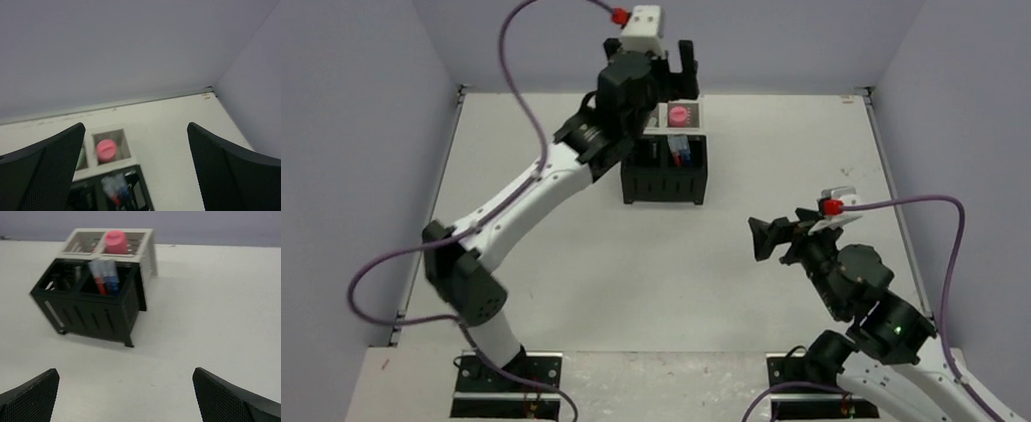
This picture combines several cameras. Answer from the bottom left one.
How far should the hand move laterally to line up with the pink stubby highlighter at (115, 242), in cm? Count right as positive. -2.2
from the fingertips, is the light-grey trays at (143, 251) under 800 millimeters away yes
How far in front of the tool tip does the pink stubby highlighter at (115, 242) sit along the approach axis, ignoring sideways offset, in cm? 34.5
